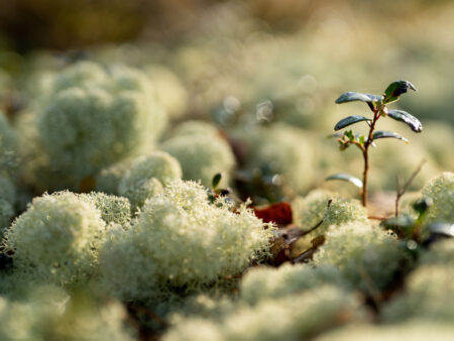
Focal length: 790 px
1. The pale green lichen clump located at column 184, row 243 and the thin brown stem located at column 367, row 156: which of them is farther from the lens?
The farther one is the thin brown stem.
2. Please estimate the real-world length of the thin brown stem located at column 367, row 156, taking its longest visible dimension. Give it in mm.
33 millimeters.
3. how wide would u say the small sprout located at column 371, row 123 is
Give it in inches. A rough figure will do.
Best guess: 1 inch.
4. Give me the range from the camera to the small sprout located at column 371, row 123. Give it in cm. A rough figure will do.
Maybe 26 centimeters.
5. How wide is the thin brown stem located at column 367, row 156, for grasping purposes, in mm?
2 millimeters or so.
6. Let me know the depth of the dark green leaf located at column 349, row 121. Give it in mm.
Close to 264 millimeters.
